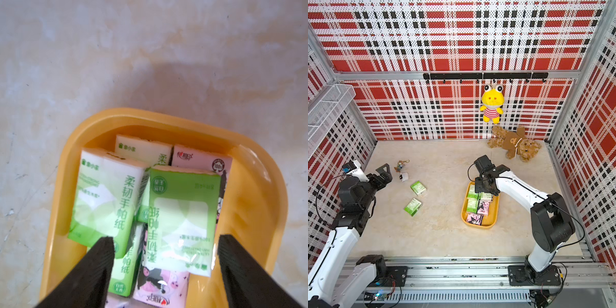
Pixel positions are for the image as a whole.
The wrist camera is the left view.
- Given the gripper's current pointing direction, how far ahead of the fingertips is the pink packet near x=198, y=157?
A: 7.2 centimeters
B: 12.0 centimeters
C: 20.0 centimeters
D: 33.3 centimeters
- A
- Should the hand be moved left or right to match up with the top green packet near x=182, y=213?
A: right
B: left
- A
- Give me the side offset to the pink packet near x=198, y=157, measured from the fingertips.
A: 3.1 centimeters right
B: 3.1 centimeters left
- A
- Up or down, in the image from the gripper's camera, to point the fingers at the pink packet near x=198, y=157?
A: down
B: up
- B
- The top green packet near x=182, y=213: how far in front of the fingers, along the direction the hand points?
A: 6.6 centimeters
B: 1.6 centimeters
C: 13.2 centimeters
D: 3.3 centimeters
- D
